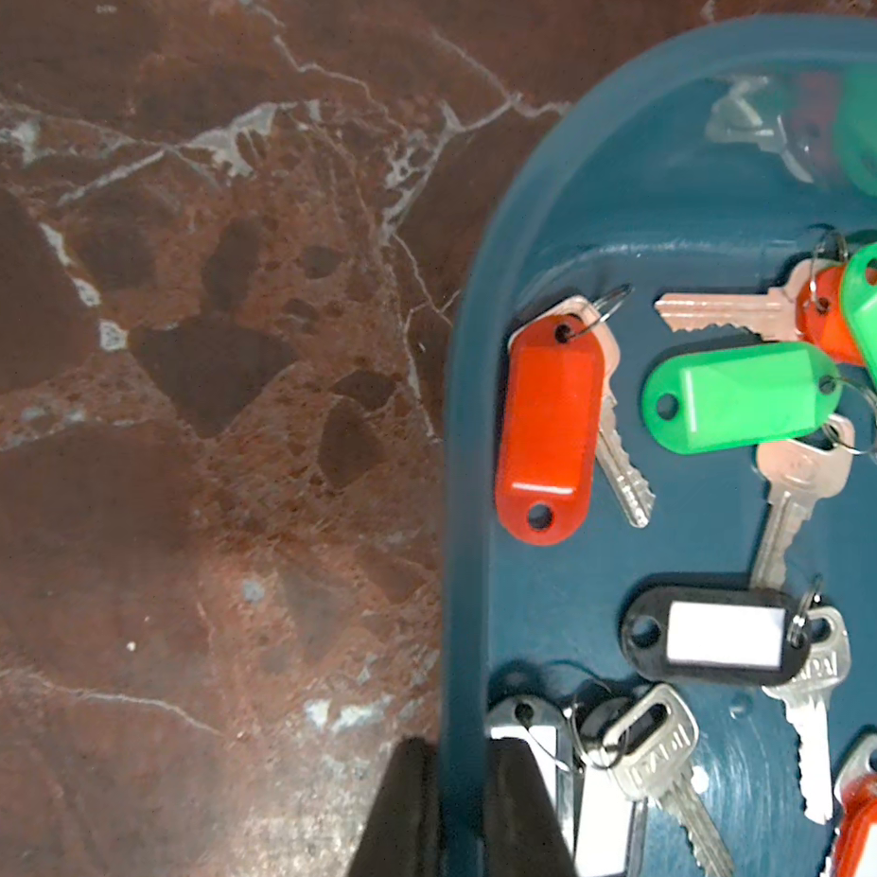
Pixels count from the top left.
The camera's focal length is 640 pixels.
<question>Camera-to-green-tagged key @ (741, 396) range, in cm? A rough figure will do.</question>
<answer>~15 cm</answer>
<question>Estimate how far from the lens the red-tagged key @ (552, 388) is. (in cm) A rough figure will do.</question>
<answer>~14 cm</answer>
<question>length the green-tagged key @ (741, 396) please
(in cm) A rough figure will do.</question>
<answer>~5 cm</answer>
<question>The green-tagged key @ (741, 396): how wide, in cm? A rough figure will do.</question>
<answer>~2 cm</answer>
<question>So how far away from us is the white label @ (715, 633) in this picture, in cm? A rough figure will do.</question>
<answer>~15 cm</answer>
